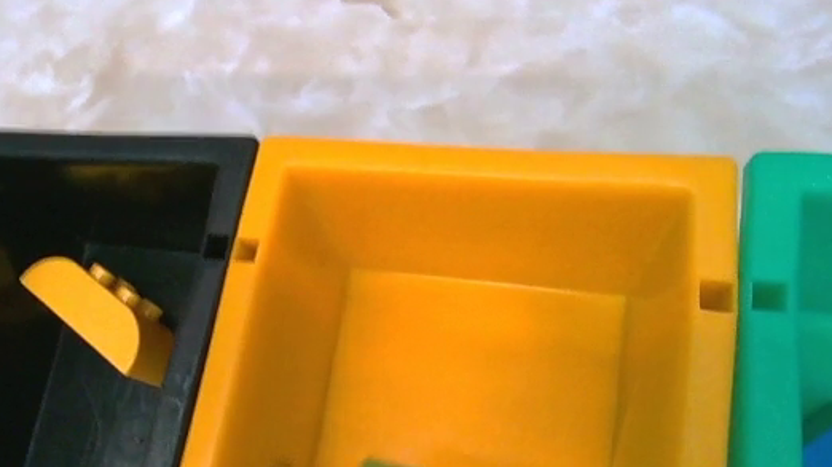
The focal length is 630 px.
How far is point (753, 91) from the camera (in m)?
0.223
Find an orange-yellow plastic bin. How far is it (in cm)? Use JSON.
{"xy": [499, 321], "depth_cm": 22.1}
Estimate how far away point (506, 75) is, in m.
0.249
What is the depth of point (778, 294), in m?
0.132
